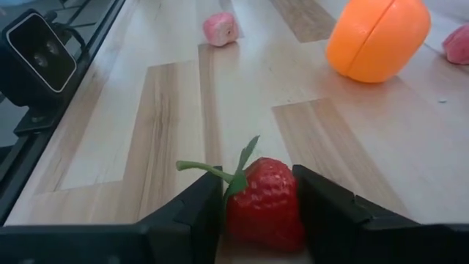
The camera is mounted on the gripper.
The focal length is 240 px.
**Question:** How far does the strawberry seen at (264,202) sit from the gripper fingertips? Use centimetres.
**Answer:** 2.7 centimetres

